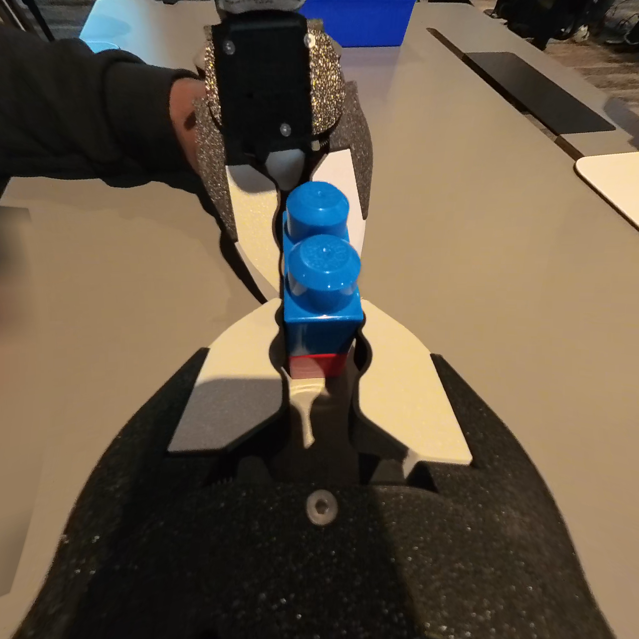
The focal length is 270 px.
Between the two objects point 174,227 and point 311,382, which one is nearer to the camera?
point 311,382

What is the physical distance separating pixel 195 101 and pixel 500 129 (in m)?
0.38

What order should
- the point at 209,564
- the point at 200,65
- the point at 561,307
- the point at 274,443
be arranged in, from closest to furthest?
the point at 209,564, the point at 274,443, the point at 200,65, the point at 561,307

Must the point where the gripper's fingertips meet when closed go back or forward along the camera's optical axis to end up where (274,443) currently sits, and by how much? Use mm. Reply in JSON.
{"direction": "back", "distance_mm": 69}

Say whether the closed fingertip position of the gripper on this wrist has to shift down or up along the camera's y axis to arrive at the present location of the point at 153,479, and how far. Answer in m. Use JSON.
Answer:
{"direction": "down", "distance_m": 0.044}

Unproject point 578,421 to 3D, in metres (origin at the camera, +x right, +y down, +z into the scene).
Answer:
(0.161, 0.063, 0.166)

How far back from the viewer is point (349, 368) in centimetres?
17.5

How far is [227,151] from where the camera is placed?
14.7cm

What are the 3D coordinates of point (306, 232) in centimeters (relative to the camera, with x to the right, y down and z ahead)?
(-0.5, -3.6, 11.1)

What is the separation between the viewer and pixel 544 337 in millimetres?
195

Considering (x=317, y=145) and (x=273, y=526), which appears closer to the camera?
(x=273, y=526)

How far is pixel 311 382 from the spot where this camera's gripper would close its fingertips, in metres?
0.06

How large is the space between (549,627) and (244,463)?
0.05 meters

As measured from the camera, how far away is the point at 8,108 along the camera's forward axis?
20.1cm

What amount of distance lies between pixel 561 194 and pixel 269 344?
0.36 metres

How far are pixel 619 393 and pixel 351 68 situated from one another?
503 mm

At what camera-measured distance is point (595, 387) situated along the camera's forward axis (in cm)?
17.8

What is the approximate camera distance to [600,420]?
167 mm

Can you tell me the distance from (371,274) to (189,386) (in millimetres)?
168

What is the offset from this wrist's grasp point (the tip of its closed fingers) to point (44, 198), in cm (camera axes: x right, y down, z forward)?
(-23.8, -9.5, 8.9)

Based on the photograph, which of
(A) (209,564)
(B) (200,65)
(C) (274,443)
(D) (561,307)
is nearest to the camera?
(A) (209,564)

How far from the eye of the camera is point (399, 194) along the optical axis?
0.869ft

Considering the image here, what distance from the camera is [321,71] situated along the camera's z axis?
14.0 centimetres

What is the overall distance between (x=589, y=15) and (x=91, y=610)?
510.0cm

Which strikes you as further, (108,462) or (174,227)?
(174,227)

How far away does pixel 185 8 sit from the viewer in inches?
19.03

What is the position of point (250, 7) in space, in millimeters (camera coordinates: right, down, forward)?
(-30, -137, 118)
